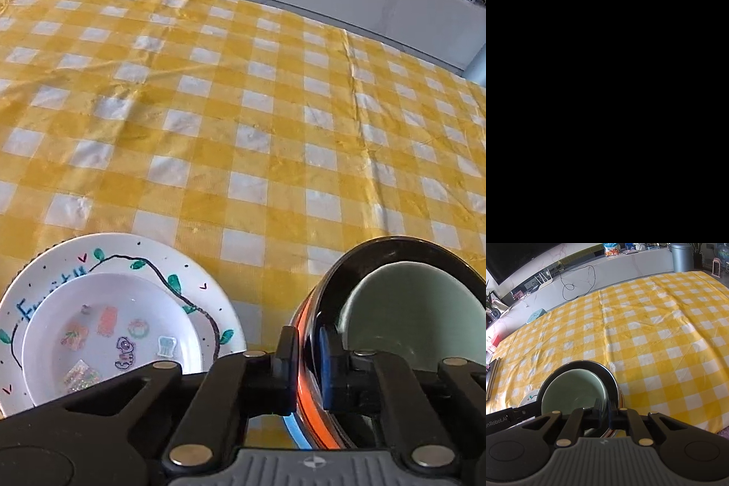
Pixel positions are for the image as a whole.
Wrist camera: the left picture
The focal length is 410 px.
**Question:** At what distance from the camera does the pale green bowl @ column 416, row 310 appear in cm? Format: JSON
**Answer:** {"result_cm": 17.2}

**Question:** what is distance of the white painted plate @ column 106, row 256 to the camera
Measure in cm. Format: JSON
**Answer:** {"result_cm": 22.9}

**Question:** Say which is nearer to the lens: the yellow checked tablecloth @ column 254, row 116 or pixel column 251, row 332. Format: JSON
**Answer:** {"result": "pixel column 251, row 332"}

**Question:** hey which is further back, pixel column 344, row 366 or the smaller white dish @ column 111, row 331
Format: JSON
**Answer:** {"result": "smaller white dish @ column 111, row 331"}

**Question:** Depth order question: does pixel column 102, row 161 come after pixel column 429, row 42 going away from the camera? Format: JSON
**Answer:** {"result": false}

**Question:** What's the depth to pixel column 189, row 265 in cm? Format: JSON
**Answer:** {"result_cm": 23.5}

**Question:** the camera and pixel column 150, row 202 less than 60 cm apart? Format: JSON
**Answer:** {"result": true}

